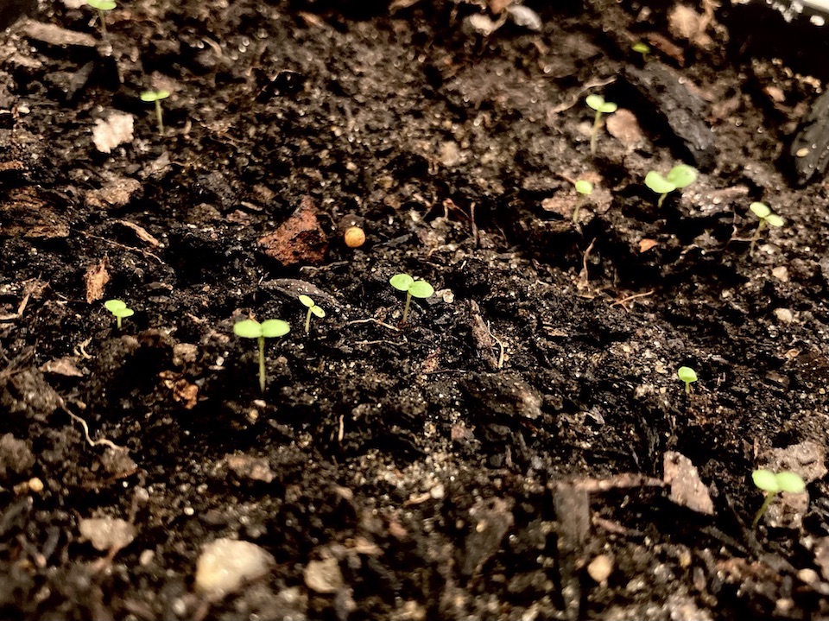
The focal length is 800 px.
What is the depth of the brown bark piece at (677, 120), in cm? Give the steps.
Edge pixels: (627, 65), (712, 169)
Actual size ≈ 2.5 cm
Apparent size = √((712 - 627)² + (169 - 65)²) = 134 px
Depth = focal length · actual size / apparent size = 800 · 2.5 / 134 = 14.9 cm
